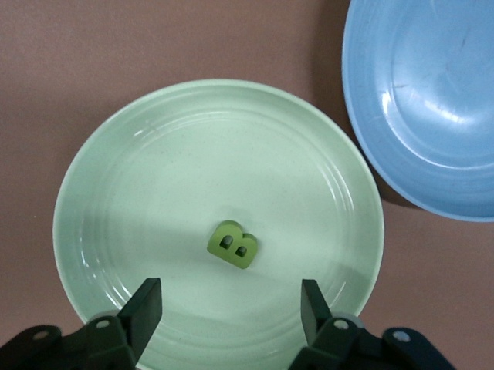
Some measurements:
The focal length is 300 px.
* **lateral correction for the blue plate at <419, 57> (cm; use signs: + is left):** -11.5
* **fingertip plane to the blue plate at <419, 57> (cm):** 3.2
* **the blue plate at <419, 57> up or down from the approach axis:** up
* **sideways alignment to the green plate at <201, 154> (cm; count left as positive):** 2.0
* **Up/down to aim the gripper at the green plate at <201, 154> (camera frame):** up
